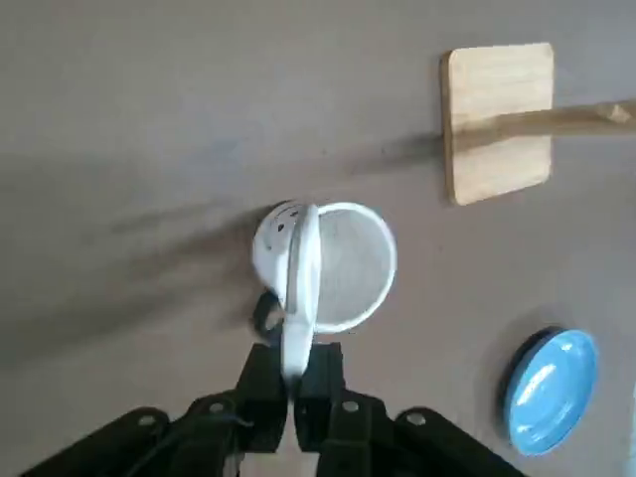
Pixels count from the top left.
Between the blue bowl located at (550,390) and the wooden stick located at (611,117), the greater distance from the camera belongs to the blue bowl.
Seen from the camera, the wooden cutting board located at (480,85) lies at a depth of 0.40 metres.
